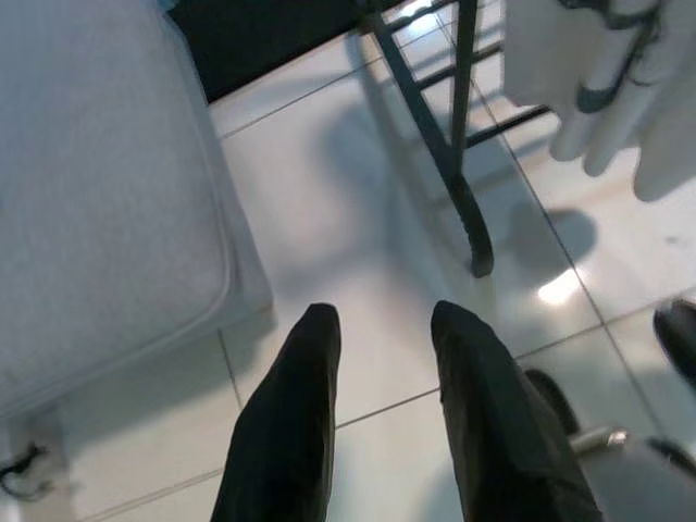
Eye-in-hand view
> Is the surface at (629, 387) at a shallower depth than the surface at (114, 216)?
No
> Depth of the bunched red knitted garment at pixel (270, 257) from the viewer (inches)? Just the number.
Not found
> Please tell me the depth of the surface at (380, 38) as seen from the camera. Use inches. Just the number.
24.1
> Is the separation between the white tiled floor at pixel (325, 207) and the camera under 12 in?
No
